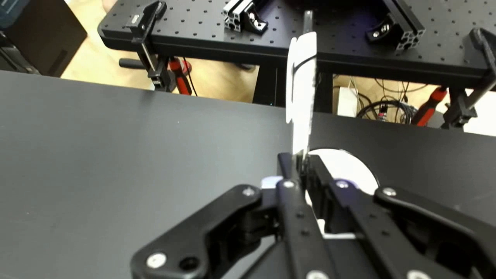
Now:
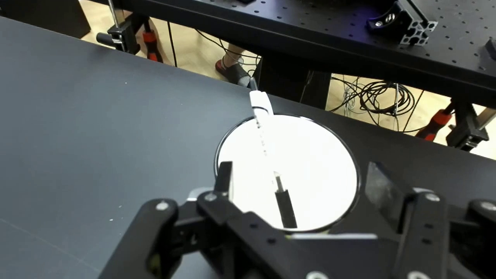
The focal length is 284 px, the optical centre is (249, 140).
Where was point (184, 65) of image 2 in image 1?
hidden
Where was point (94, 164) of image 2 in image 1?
[180, 196]
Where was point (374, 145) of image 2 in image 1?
[385, 139]
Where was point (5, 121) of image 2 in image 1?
[104, 173]
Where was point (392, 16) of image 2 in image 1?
[386, 27]
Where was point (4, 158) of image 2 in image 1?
[116, 203]
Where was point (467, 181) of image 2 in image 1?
[461, 158]
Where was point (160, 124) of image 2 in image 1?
[216, 153]
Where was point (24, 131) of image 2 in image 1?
[121, 179]
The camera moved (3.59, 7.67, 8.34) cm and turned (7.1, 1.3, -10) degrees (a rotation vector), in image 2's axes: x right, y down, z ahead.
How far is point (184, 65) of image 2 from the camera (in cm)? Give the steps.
Match in image 1: hidden, so can't triangulate
Depth by eye ≈ 164.3 cm
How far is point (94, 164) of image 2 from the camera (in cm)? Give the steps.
Match in image 1: (180, 196)
Lens distortion: small
Without the rotation = (180, 196) rotated by (-7.1, -1.3, 10) degrees = (159, 220)
Shift in x = 159 − 94 = 65 px
Pixels from centre = 159 − 249 = -90 px
Depth = (focal length × move right − pixels from centre × move ahead) ÷ shift = (284 × 3.59 − (-90) × 8.34) ÷ 65 = (1019.56 − (-750.6)) ÷ 65 = 1770.16 ÷ 65 = 27.2 cm
